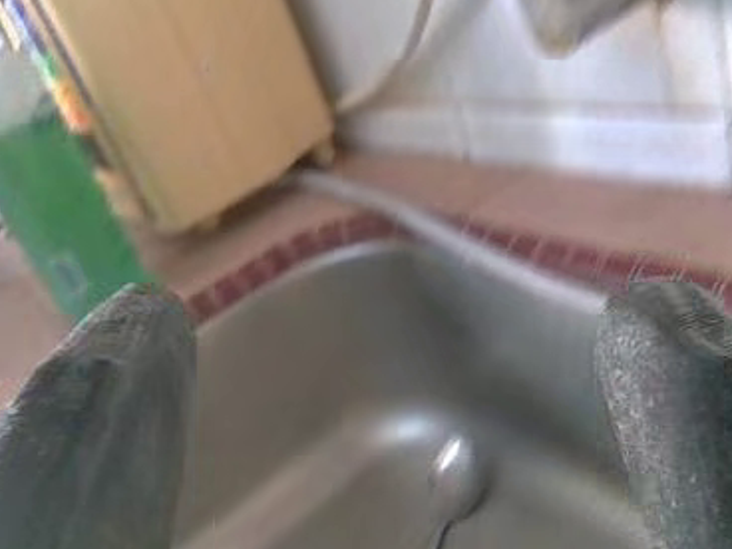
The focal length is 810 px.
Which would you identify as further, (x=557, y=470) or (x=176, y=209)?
(x=176, y=209)

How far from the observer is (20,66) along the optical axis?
0.437 metres

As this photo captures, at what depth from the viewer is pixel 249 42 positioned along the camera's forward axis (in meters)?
0.551

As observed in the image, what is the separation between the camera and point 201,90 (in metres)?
0.533

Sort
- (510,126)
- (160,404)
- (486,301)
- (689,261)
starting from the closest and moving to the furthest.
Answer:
(160,404) < (689,261) < (486,301) < (510,126)

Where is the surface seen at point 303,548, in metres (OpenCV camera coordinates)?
(-0.039, 0.173, 0.501)

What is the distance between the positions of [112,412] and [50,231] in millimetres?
428

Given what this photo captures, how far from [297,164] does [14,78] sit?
0.742 ft

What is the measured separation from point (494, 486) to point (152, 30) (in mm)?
359

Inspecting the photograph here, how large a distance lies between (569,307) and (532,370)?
2.85 inches

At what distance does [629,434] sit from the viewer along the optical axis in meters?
0.091

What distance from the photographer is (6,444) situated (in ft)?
0.213

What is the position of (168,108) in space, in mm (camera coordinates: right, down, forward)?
(-130, -110, 521)

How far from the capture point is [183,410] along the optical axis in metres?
0.092

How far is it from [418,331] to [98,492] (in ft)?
1.422

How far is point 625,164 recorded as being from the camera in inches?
16.73

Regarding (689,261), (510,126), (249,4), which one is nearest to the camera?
(689,261)

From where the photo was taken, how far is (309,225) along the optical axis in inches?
20.81

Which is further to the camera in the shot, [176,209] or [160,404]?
[176,209]

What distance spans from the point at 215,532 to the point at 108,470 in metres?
0.463

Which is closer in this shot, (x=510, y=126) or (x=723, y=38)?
(x=723, y=38)

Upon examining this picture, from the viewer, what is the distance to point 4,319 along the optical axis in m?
0.584

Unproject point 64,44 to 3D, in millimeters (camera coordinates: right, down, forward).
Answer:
(-186, -142, 485)
